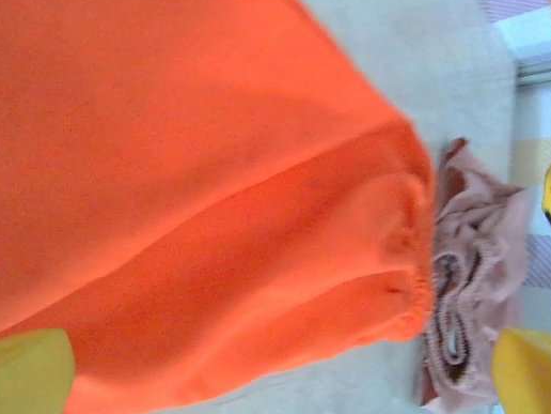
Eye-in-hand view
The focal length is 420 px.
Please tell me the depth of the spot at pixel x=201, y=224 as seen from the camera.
24.6 centimetres.

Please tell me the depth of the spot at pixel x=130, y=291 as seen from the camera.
21.3 centimetres.

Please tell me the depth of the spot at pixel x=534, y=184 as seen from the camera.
72.5 centimetres.

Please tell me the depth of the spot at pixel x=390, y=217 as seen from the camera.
32.5 centimetres.

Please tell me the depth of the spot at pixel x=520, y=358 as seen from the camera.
8.5 centimetres.

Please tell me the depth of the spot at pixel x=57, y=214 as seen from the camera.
19.0 centimetres.

